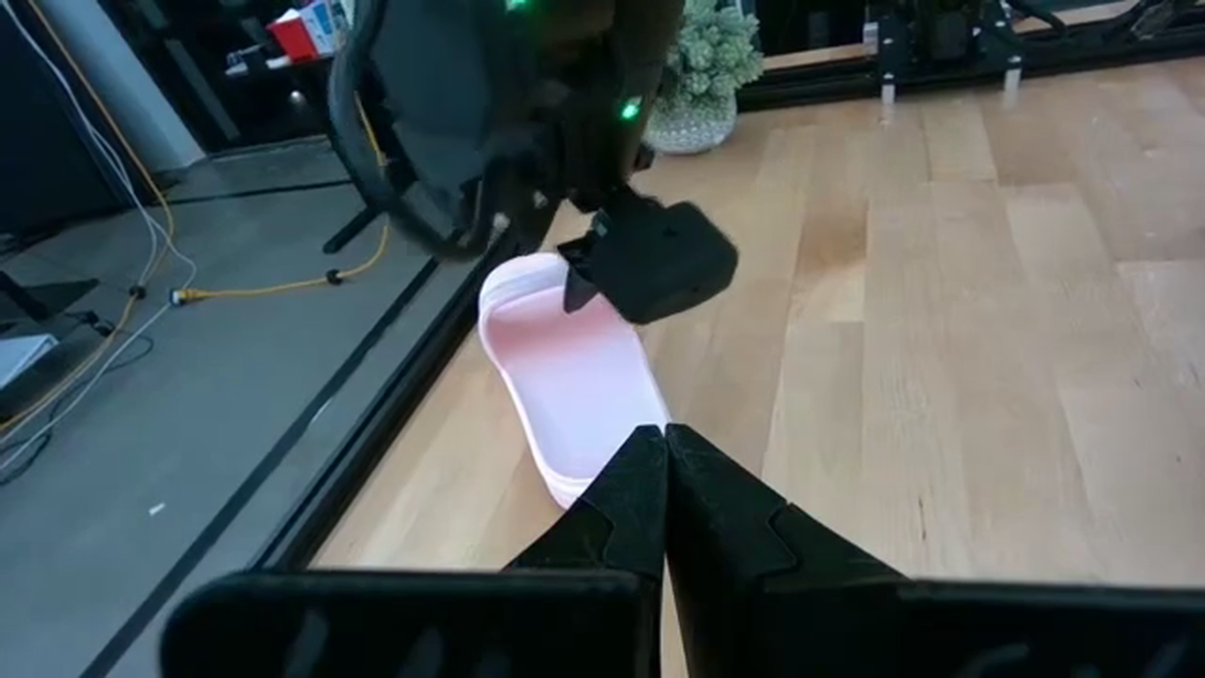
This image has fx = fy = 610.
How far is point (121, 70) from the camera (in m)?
4.303
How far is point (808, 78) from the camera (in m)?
0.669
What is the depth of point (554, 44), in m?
0.198
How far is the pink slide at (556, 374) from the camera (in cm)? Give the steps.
Real size ≈ 8.8 cm
Edge pixels: (512, 395), (637, 339)
Size in pixels = sqrt((637 - 512)^2 + (395 - 339)^2) = 137 px
Distance from the camera = focal length * real size / size in pixels = 610 * 8.8 / 137 = 39.2 cm
